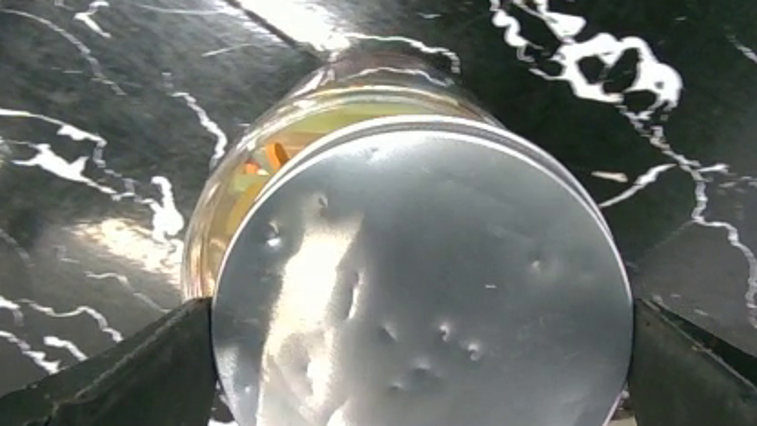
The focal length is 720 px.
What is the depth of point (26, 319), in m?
0.254
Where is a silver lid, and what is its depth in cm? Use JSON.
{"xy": [424, 299], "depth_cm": 13.6}
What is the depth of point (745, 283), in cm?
26.4
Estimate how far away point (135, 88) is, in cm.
23.3
